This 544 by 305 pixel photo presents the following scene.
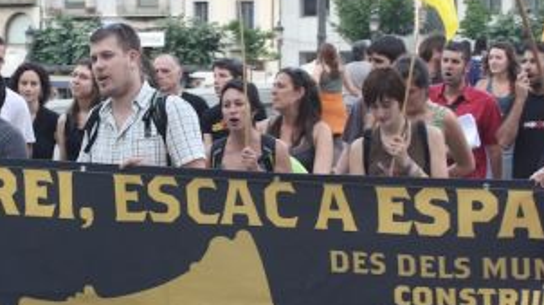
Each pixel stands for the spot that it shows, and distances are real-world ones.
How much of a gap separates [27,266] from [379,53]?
13.5 feet

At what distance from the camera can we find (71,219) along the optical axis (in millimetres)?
7173

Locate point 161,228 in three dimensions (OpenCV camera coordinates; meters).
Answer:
(-0.42, 0.29, 7.08)

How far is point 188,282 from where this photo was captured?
7.07 m

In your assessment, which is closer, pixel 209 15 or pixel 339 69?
pixel 339 69

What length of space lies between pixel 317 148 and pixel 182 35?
53528 mm

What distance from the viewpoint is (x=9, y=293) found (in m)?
7.26

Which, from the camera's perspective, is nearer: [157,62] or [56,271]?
[56,271]

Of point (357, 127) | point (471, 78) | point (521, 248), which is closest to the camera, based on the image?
point (521, 248)

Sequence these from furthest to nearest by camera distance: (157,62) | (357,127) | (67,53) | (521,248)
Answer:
1. (67,53)
2. (157,62)
3. (357,127)
4. (521,248)

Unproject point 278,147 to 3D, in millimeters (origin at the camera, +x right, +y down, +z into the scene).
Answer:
(30, -26, 9091)

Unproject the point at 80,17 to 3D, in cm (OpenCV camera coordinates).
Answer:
(-729, -514, 7048)

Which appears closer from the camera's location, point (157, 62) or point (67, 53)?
point (157, 62)

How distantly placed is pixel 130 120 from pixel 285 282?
1011 millimetres

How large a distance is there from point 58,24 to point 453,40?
55674mm

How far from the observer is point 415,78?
30.3 feet

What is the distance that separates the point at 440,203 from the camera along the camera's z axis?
670 cm

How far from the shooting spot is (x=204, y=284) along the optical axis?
7.05m

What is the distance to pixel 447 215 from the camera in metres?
6.70

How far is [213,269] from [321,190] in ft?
1.74

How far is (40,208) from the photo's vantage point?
7196 mm

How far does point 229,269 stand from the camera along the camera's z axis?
23.1 feet

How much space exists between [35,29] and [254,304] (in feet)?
206
